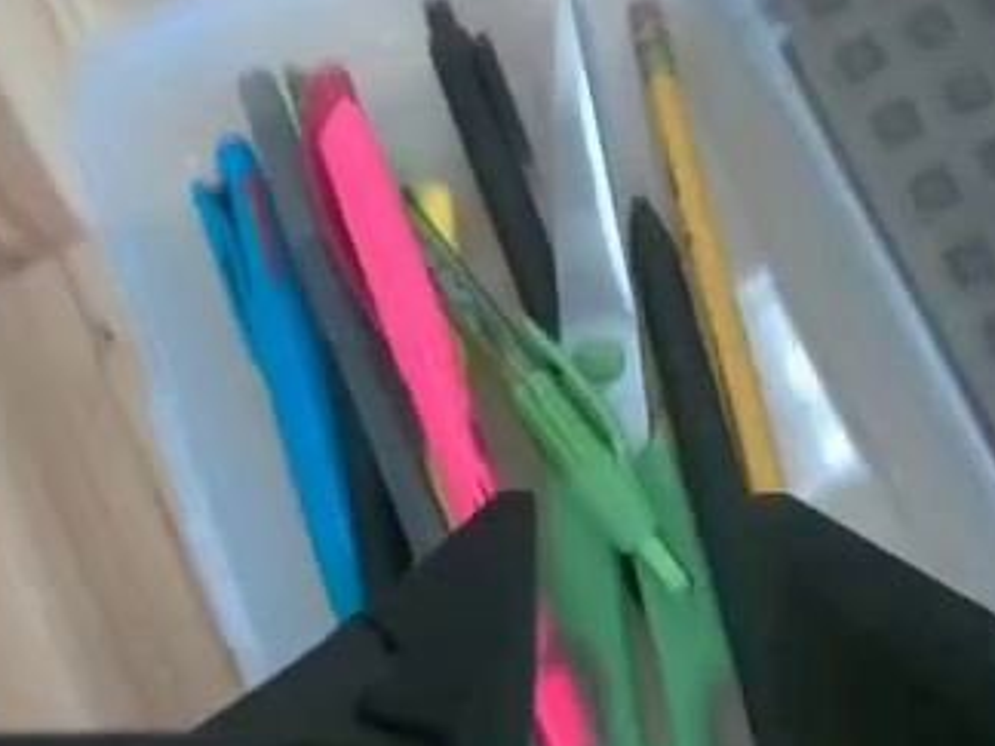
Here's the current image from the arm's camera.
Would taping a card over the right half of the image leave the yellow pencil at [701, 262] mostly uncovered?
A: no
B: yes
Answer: A
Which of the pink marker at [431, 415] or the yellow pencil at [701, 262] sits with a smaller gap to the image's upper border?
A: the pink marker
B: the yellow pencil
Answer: B
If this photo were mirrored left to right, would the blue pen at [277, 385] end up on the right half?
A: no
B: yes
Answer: B
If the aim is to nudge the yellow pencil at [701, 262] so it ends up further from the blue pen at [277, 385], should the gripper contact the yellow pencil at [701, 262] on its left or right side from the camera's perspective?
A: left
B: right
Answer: A
